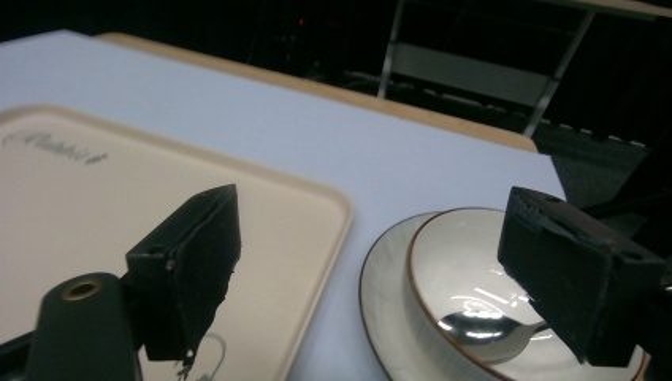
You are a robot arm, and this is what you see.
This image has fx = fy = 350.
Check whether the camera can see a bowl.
Yep.
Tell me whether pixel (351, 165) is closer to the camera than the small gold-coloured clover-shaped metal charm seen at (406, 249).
This photo doesn't show any small gold-coloured clover-shaped metal charm.
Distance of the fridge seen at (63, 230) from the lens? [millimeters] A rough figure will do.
I can't tell, because I don't see any fridge.
